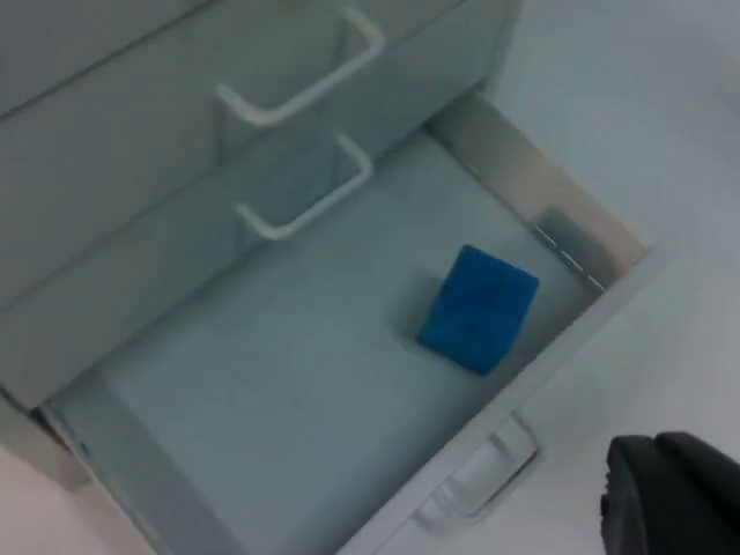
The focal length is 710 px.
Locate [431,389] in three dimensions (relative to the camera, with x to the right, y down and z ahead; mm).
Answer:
(36, 62, 441)

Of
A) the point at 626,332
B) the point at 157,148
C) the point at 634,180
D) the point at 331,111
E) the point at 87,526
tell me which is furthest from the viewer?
the point at 634,180

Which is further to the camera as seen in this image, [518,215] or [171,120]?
[518,215]

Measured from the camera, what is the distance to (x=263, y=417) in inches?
16.91

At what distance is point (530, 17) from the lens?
62.5 cm

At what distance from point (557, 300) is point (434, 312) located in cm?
10.6

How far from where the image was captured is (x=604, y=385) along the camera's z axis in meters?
0.445

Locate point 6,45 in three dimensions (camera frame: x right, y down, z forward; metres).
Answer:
(-0.099, -0.066, 0.193)

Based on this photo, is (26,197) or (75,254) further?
(75,254)

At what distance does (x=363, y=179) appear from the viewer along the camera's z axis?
0.363 meters

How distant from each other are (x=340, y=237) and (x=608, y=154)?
0.219m

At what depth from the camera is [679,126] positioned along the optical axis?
561 mm

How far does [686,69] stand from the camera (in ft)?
1.953

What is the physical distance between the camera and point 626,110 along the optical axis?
0.569 m

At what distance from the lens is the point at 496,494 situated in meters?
0.409

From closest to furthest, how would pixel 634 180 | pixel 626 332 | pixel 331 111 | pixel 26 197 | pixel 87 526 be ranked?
pixel 26 197 → pixel 331 111 → pixel 87 526 → pixel 626 332 → pixel 634 180

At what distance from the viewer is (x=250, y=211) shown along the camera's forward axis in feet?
1.131

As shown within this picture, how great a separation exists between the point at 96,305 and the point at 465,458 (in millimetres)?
212

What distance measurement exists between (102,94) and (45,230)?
5.7cm

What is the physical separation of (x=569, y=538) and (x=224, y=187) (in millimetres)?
266

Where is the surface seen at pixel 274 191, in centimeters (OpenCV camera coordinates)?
(-5.0, -4.9, 35.3)

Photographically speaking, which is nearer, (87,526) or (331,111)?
(331,111)

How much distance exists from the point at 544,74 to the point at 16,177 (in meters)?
0.462
